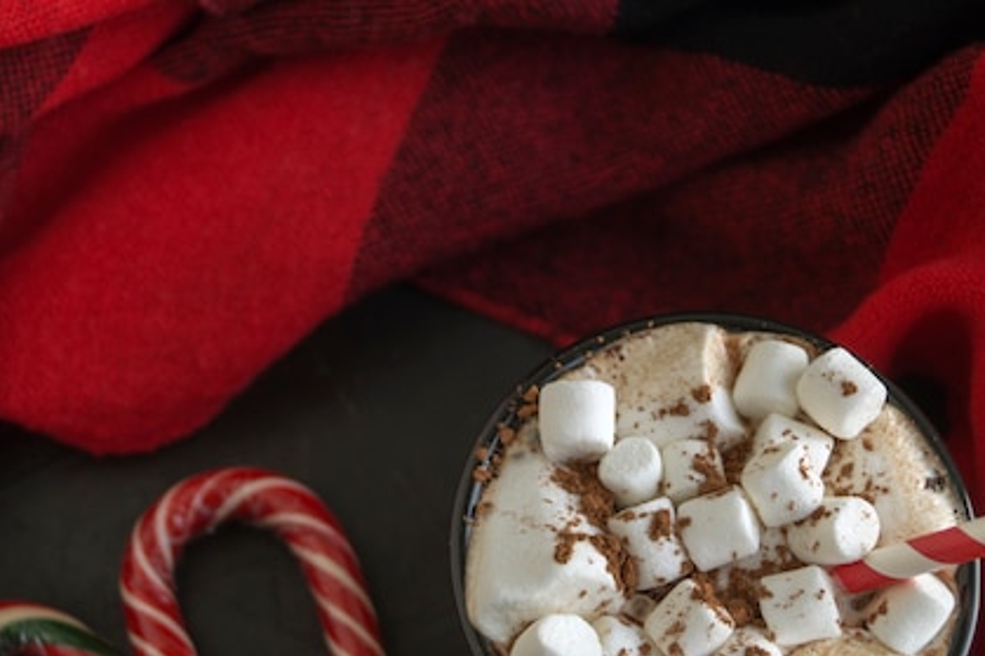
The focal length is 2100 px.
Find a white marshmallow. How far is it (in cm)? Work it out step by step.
Pixel: (532, 556)
Edge pixels: (523, 452), (539, 617)
Size in pixels = sqrt((539 - 523)^2 + (617 - 452)^2) = 166 px
Real size: about 2.9 cm
Distance from the camera = focal length * real size / size in pixels = 2100 * 2.9 / 166 = 36.7 cm
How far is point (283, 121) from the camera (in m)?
0.45
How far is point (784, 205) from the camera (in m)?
0.46
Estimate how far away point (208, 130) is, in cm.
45.5
